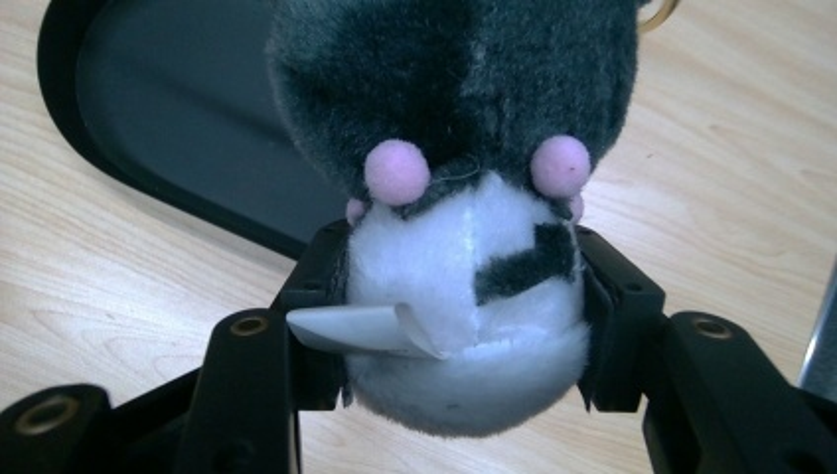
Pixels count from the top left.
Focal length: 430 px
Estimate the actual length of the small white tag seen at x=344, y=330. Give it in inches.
~0.9 inches.

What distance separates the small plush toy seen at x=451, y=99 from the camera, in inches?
~2.8 inches.

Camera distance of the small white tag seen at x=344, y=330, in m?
~0.072 metres.

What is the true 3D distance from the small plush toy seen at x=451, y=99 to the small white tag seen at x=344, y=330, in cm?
~4.2 centimetres.

